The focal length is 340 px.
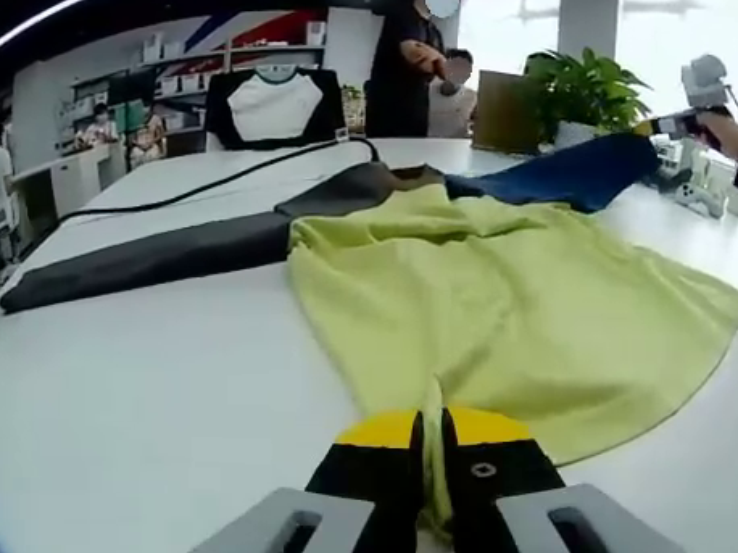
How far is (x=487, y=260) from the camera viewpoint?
0.23 metres

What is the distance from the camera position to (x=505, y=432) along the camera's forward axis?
8.5cm

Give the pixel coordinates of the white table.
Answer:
[121, 407]

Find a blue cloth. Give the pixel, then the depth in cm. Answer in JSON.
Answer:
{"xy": [580, 171], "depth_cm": 39.1}

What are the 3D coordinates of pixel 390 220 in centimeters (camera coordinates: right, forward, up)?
(1.7, 26.5, 4.4)

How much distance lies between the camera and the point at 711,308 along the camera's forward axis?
0.14 m

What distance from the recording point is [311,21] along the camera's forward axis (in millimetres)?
3953

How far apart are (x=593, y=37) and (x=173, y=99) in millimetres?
5121

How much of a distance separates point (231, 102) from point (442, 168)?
2.482 feet

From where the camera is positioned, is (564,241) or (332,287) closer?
(332,287)

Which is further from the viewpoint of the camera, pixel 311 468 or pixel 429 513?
pixel 311 468

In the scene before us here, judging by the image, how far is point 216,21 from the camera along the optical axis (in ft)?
11.84

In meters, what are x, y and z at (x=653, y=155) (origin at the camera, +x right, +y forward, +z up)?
(0.408, 0.341, 0.177)

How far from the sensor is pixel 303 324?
18.2 cm

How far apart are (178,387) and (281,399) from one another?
53 millimetres

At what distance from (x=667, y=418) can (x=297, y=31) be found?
544.2cm

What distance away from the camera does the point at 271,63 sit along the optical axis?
13.255ft

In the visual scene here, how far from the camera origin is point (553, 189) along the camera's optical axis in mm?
393

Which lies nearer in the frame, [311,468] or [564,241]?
[311,468]

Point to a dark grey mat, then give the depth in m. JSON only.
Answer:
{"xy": [168, 258], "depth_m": 0.234}
